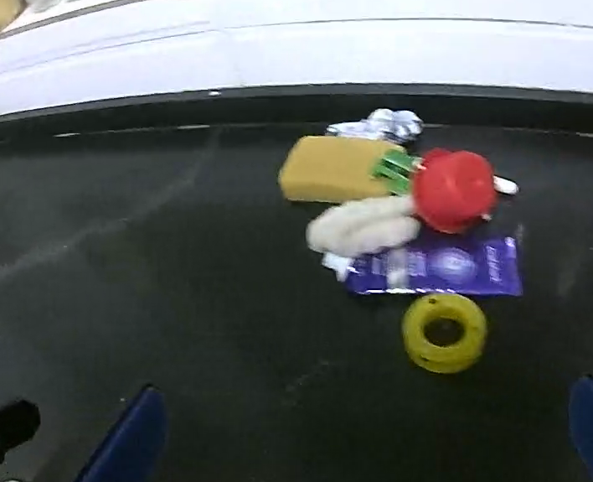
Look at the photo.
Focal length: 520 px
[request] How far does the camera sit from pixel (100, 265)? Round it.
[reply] 19 in
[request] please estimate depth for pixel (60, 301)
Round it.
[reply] 19 in
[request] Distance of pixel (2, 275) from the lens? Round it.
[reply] 21 in
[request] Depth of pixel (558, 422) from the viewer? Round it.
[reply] 12 in
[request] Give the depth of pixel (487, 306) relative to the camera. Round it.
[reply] 14 in
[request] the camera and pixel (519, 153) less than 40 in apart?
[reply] Yep
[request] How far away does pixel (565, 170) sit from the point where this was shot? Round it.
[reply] 17 in
